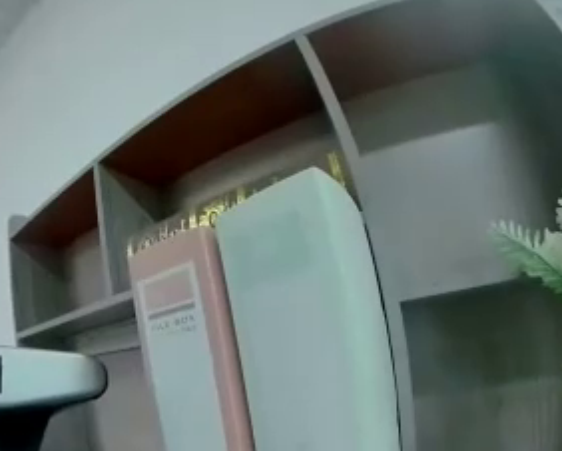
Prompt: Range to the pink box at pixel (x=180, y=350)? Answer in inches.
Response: 5.5 in

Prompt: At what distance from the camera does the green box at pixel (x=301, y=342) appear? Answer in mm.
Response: 120 mm

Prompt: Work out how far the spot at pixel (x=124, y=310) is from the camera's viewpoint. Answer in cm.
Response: 37.4 cm

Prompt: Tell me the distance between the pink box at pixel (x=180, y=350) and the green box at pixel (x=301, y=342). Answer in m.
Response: 0.067 m

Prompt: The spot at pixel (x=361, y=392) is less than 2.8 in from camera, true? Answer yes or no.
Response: no

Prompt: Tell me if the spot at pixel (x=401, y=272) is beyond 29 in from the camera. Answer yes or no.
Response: no

